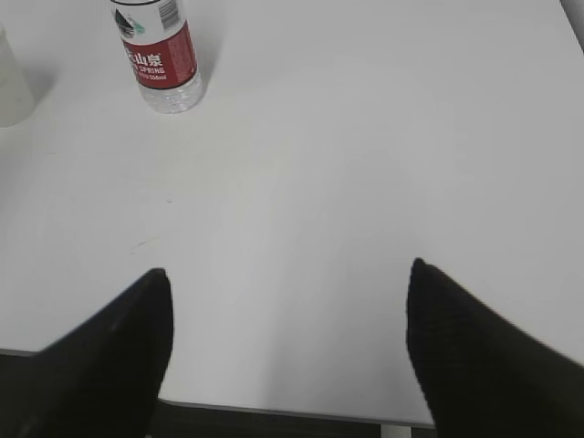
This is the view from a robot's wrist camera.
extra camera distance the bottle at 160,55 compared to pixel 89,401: 336 mm
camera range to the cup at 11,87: 441 mm
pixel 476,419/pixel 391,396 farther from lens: pixel 391,396
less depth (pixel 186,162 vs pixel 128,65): pixel 186,162
